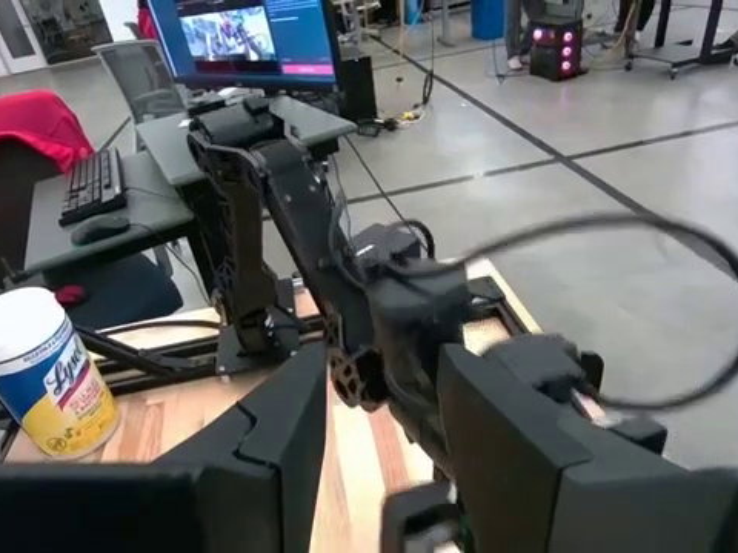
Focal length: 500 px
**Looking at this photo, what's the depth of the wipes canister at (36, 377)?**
54.7 cm

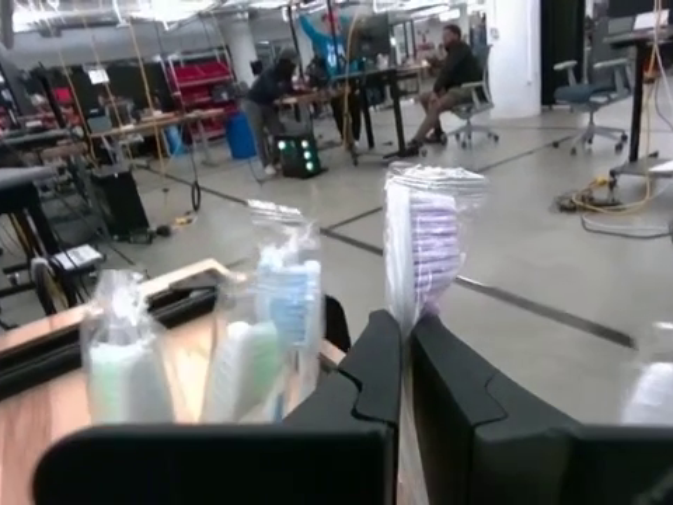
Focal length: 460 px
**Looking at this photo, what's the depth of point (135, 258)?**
334.3 cm

